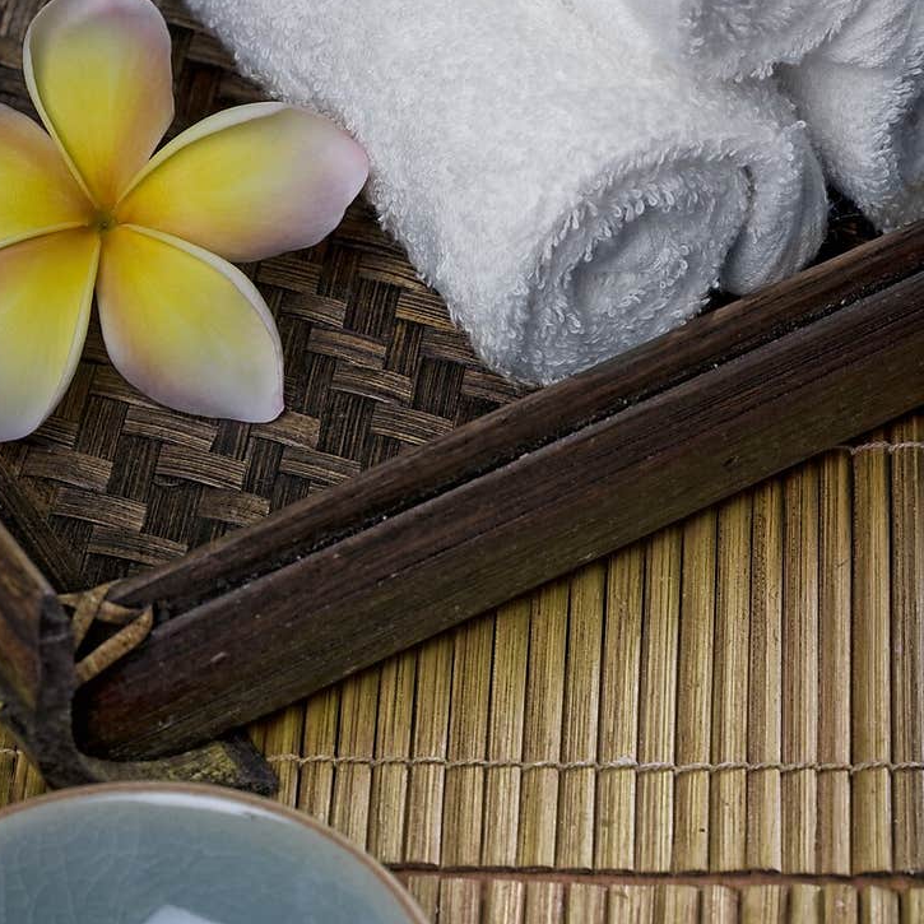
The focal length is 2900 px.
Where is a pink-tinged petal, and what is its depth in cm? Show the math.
Position in the image: (251, 181)
Edge pixels: (119, 207), (366, 163)
Apparent size = sqrt((366 - 119)**2 + (207 - 163)**2) = 251 px
Physical size ~ 4.1 cm
Distance = focal length * physical size / apparent size = 2900 * 4.1 / 251 = 47.4 cm
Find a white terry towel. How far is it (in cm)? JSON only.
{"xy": [464, 68], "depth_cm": 45.0}
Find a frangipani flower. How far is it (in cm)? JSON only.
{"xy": [107, 230], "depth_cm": 46.9}
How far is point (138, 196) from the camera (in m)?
0.469
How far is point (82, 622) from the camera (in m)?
0.409
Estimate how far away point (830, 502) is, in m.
0.475
